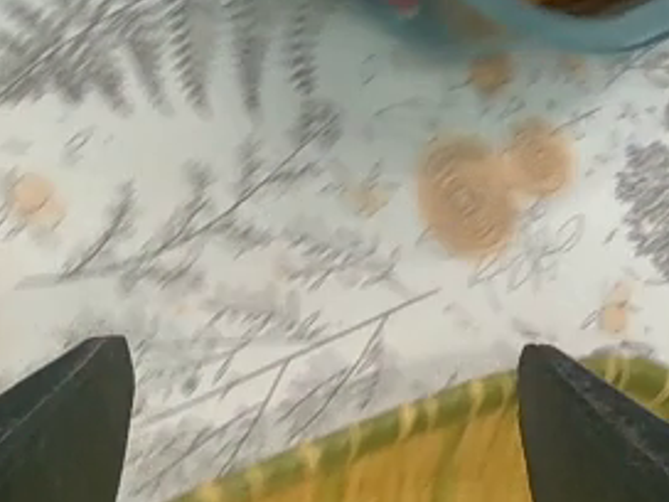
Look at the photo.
### how much further back is the surface at 648,70 compared to the surface at 559,38
Give it in centimeters. Number only.
13.9

### Who's farther from the camera here, the surface at 593,163 or the surface at 591,449?
surface at 593,163

### what depth is the surface at 554,171 at
Give it in centimeters. Number only.
37.1

